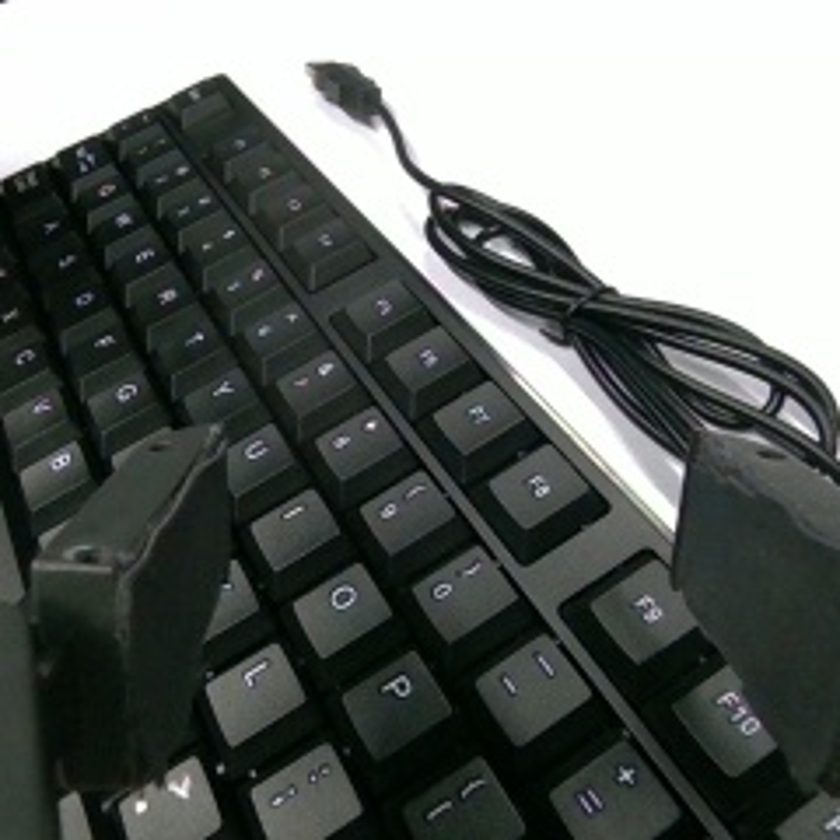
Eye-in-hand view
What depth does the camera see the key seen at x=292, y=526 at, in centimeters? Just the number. 14.2
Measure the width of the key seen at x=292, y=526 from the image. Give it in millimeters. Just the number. 16
